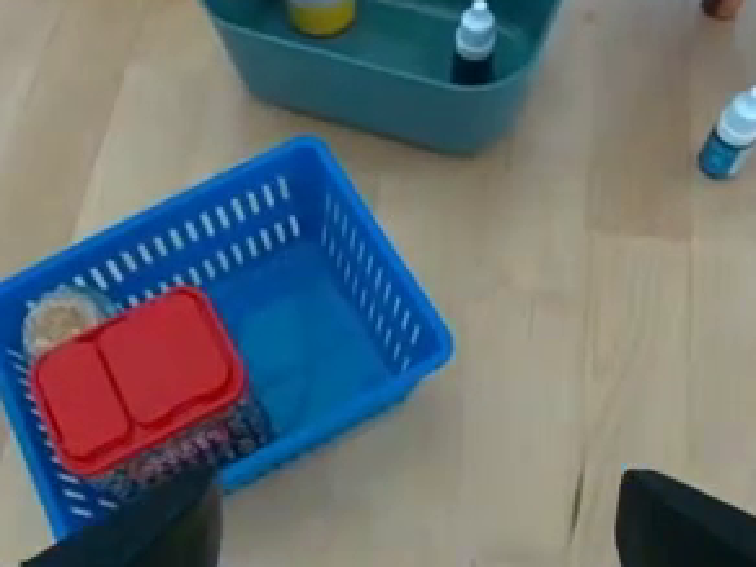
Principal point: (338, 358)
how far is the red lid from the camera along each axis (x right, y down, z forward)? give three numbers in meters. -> (-0.063, 0.006, 0.271)
